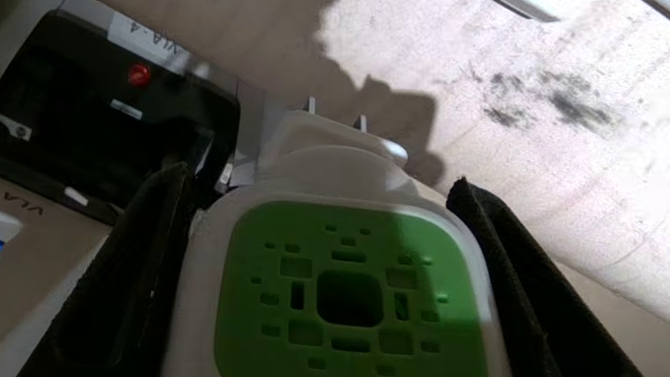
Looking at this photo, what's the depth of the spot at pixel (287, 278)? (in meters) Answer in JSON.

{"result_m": 0.086}

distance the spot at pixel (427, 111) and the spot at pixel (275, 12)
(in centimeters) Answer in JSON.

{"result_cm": 6.8}

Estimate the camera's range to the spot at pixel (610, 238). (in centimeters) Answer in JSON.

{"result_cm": 24.6}

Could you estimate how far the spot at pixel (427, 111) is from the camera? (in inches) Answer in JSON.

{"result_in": 9.1}

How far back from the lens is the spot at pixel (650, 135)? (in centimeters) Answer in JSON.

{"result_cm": 23.5}

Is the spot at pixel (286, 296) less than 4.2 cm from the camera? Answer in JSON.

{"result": false}

